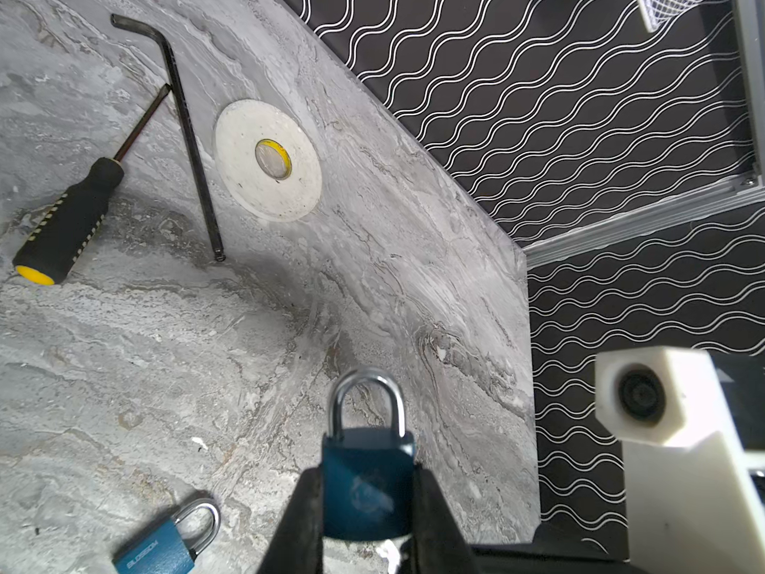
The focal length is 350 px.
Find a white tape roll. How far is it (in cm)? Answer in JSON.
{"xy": [265, 153], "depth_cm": 36.4}
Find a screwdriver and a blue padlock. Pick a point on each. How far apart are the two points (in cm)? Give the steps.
Screwdriver: at (54, 245), depth ≈ 21.2 cm
Blue padlock: at (366, 465), depth ≈ 8.8 cm
Difference across the image ≈ 20.0 cm
Depth difference = 21.2 − 8.8 = 12.4 cm
Total distance = √(difference across the image² + depth difference²) = √(20.0² + 12.4²) = 23.5 cm
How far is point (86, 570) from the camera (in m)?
0.21
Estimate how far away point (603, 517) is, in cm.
57.1
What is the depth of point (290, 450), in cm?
31.6
